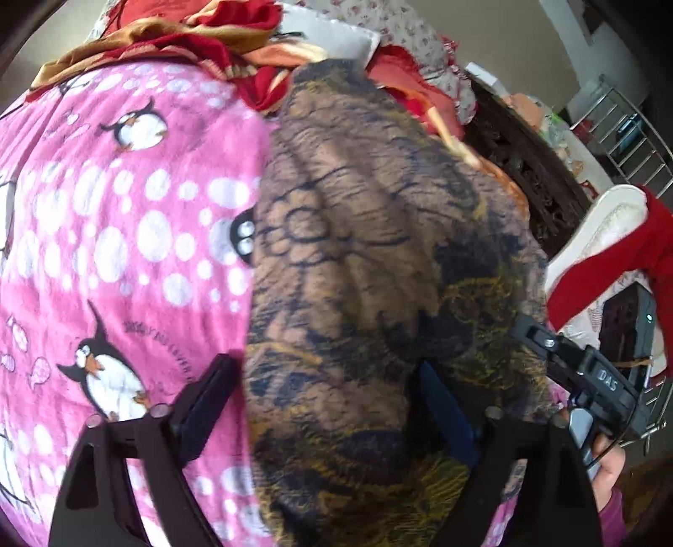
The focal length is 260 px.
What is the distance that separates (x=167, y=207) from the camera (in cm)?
9.6

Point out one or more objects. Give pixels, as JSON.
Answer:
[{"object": "pink penguin blanket", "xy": [105, 236]}, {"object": "red cloth", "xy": [618, 261]}, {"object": "metal rack", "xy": [623, 122]}]

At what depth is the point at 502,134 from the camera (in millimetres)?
795

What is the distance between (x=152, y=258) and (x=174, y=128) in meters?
0.080

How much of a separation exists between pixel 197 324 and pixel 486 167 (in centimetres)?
53.2

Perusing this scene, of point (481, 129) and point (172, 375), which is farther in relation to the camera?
point (481, 129)

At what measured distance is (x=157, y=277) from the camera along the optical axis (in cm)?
9.6

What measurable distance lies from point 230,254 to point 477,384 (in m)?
0.134

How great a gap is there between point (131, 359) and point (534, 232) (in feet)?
3.883

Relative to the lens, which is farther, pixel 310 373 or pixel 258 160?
pixel 258 160

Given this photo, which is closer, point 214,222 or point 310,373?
point 310,373

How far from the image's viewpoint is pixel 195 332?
102 mm

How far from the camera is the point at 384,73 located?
52.3 centimetres

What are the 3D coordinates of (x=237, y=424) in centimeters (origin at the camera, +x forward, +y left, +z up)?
(9.8, 3.9, -6.0)

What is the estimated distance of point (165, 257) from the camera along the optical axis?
0.318ft

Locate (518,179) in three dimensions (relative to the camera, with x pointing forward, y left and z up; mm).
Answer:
(785, -809, 456)

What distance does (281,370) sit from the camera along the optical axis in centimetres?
8.6

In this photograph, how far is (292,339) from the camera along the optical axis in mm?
87
